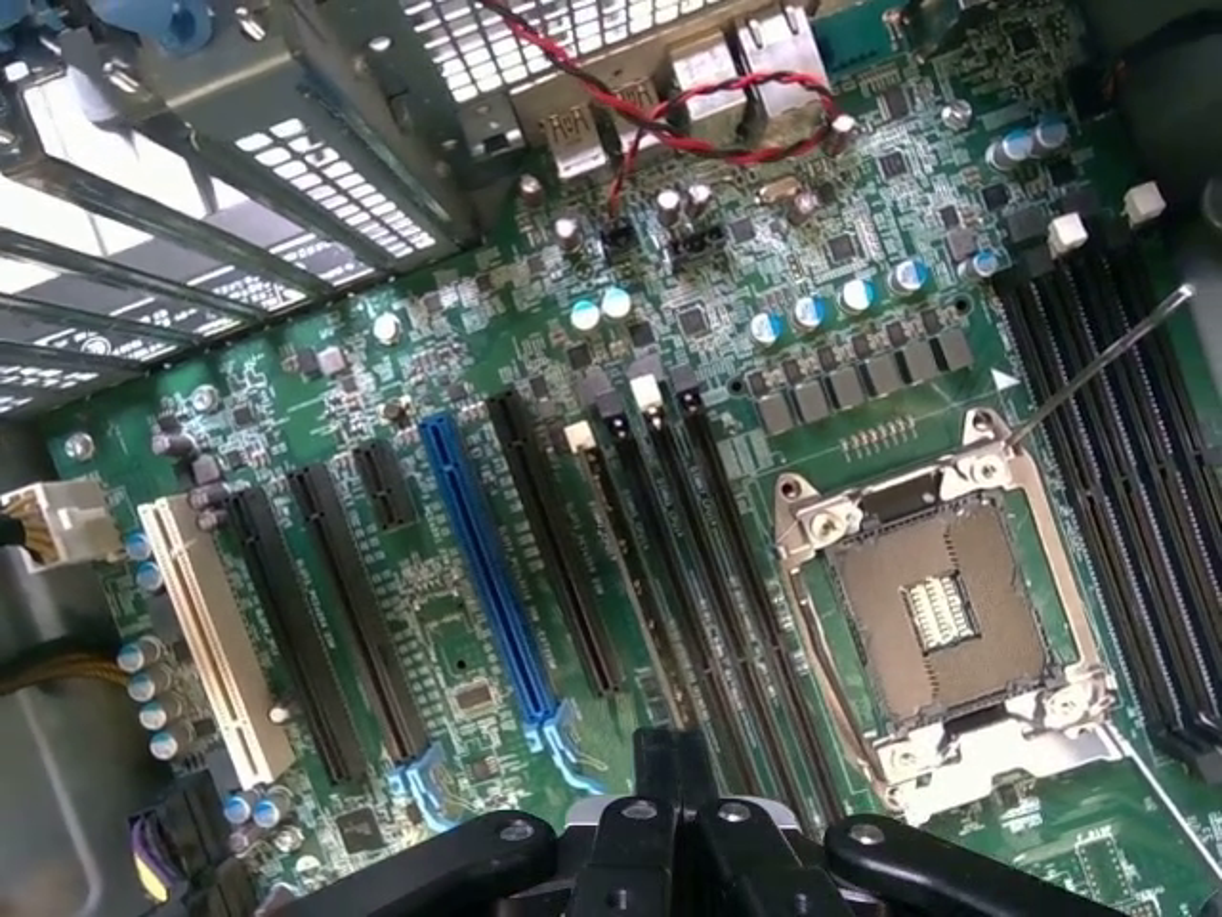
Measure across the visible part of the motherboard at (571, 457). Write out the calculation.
Actual size ≈ 33.0 cm
Edge pixels: (56, 457), (1201, 457)
Apparent size = 1201 - 56 = 1145 px
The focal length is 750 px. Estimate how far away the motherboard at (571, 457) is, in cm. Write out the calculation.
Depth = focal length · actual size / apparent size = 750 · 33.0 / 1145 = 21.6 cm
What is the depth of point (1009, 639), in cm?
21.2
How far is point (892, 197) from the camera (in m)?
0.209
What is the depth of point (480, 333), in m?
0.217
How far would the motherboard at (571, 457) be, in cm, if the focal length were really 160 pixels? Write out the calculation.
Depth = focal length · actual size / apparent size = 160 · 33.0 / 1145 = 4.6 cm
